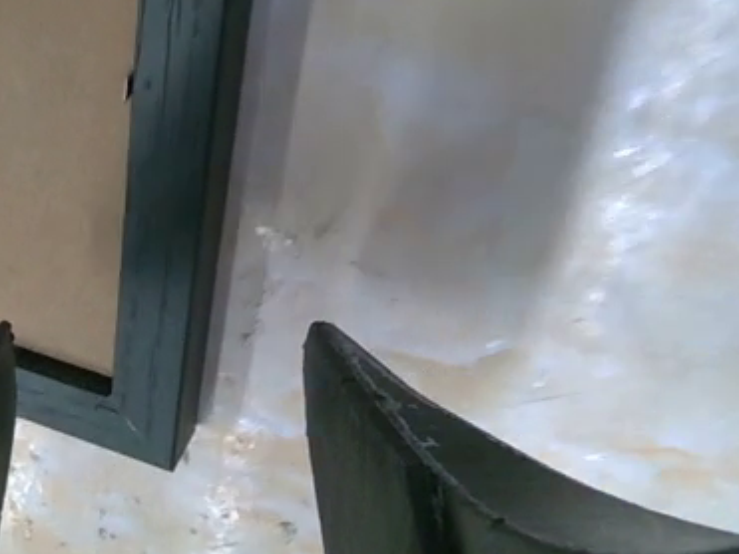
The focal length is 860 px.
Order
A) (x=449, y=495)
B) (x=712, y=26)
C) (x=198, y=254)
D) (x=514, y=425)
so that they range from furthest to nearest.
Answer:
1. (x=514, y=425)
2. (x=198, y=254)
3. (x=712, y=26)
4. (x=449, y=495)

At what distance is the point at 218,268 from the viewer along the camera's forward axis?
6.75 inches

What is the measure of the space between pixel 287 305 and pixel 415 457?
86 millimetres

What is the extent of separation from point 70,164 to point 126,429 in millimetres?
61

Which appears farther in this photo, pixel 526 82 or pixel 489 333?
pixel 489 333

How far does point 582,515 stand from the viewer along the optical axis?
0.076m

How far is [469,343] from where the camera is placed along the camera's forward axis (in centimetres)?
17.0

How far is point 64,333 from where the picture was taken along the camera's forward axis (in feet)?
0.574

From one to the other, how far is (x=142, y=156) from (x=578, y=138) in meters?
0.073

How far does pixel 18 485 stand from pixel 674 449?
6.07 inches

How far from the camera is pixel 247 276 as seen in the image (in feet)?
0.562

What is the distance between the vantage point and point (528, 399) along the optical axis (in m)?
0.174

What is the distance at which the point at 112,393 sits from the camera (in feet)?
0.583

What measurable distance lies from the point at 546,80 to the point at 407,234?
36mm

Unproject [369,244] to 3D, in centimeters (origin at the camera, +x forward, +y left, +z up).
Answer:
(16.3, 0.1, 0.6)

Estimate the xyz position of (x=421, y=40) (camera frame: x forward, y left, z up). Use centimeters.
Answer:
(14.2, -0.8, 3.8)

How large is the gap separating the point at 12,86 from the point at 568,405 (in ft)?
0.391

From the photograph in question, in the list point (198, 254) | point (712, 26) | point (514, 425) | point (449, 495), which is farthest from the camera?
point (514, 425)

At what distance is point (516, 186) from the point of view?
0.153m

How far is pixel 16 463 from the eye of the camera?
0.700ft

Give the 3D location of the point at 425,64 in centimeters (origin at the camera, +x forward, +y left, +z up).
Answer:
(14.4, -0.9, 3.5)

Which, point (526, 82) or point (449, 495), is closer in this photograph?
point (449, 495)
